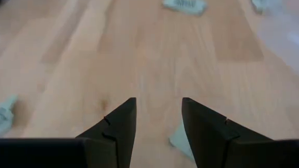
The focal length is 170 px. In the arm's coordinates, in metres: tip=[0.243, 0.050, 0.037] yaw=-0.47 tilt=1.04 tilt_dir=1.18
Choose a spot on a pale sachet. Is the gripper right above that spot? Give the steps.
Pale sachet: at (179, 136)
Spot straight below the gripper: (162, 129)
Gap right in the picture ≈ 0.013 m
Gap up in the picture ≈ -0.007 m
Picture right, in the arm's axes = (cos(yaw), sin(yaw)) = (cos(-0.47), sin(-0.47)) = (0.892, -0.453)
Picture up, in the arm's axes = (-sin(yaw), cos(yaw)) = (0.453, 0.892)
Move = gap right × picture right + gap up × picture up = 0.013 × (0.892, -0.453) + (-0.007) × (0.453, 0.892) = (0.008, -0.012) m
Target = tip + move = (0.243, 0.050) + (0.008, -0.012) = (0.251, 0.038) m
Length of the move = √(0.008² + (-0.012)²) = 0.014 m
Lined up (within 0.02 m)? 0.014 < 0.02, so yes
